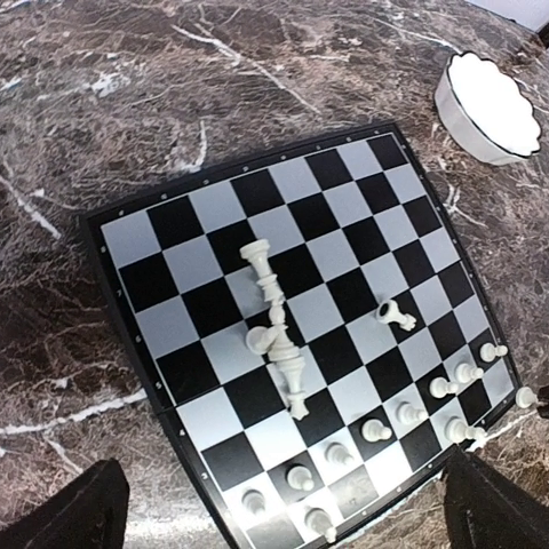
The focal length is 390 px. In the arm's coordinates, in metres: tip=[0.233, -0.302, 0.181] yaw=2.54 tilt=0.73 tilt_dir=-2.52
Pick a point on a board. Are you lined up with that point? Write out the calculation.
Board: at (347, 208)
Spot straight below the gripper: (213, 423)
Gap right in the picture ≈ 0.097 m
Gap up in the picture ≈ 0.153 m
Picture right, in the arm's axes = (cos(yaw), sin(yaw)) = (cos(2.54), sin(2.54)) = (-0.824, 0.566)
Picture up, in the arm's axes = (-sin(yaw), cos(yaw)) = (-0.566, -0.824)
Move = gap right × picture right + gap up × picture up = 0.097 × (-0.824, 0.566) + 0.153 × (-0.566, -0.824) = (-0.167, -0.071) m
Target = tip + move = (0.233, -0.302) + (-0.167, -0.071) = (0.066, -0.373) m
Distance to move = √((-0.167)² + (-0.071)²) = 0.181 m
Lined up (within 0.02 m)? 0.181 ≥ 0.02, so no
